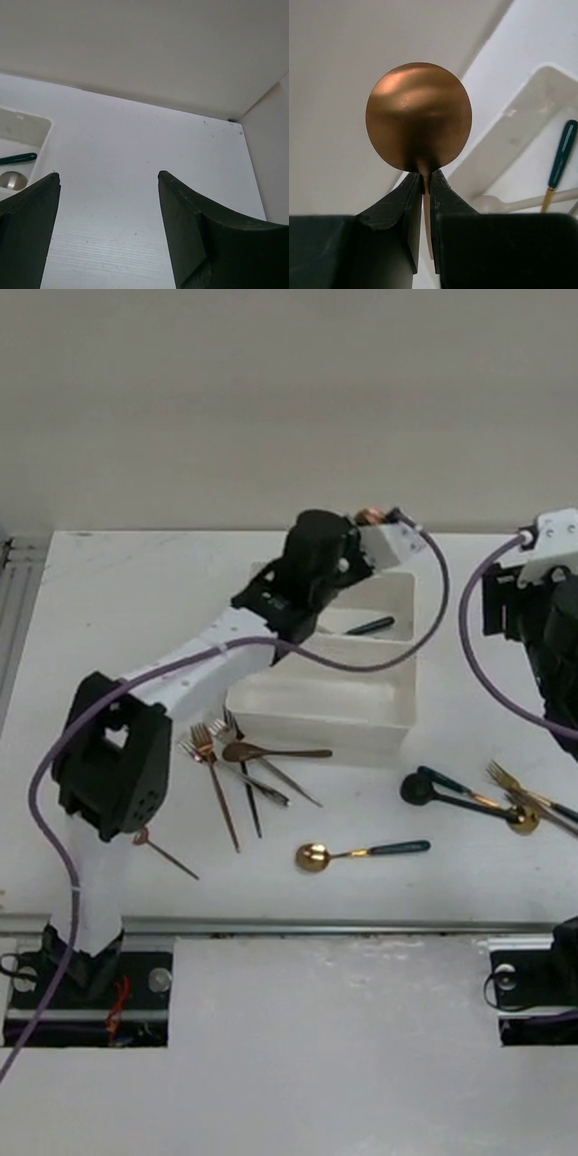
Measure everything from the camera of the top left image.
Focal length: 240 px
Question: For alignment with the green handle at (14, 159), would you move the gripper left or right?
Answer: With the gripper as reference, the green handle at (14, 159) sits to the left.

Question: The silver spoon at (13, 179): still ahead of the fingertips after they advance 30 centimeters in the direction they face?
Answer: nope

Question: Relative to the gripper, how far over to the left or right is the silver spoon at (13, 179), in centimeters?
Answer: The left/right gap between the gripper fingers and the silver spoon at (13, 179) measures 17.8 centimeters left.

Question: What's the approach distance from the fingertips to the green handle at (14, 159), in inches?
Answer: Projected onto the approach axis, the distance from the fingertips to the green handle at (14, 159) comes to 7.2 inches.

